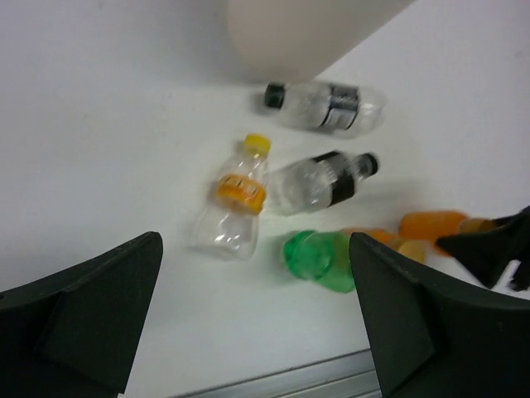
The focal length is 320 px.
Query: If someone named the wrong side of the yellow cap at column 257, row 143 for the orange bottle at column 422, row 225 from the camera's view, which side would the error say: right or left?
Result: Left.
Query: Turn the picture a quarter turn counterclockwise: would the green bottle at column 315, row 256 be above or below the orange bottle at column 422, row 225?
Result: Below.
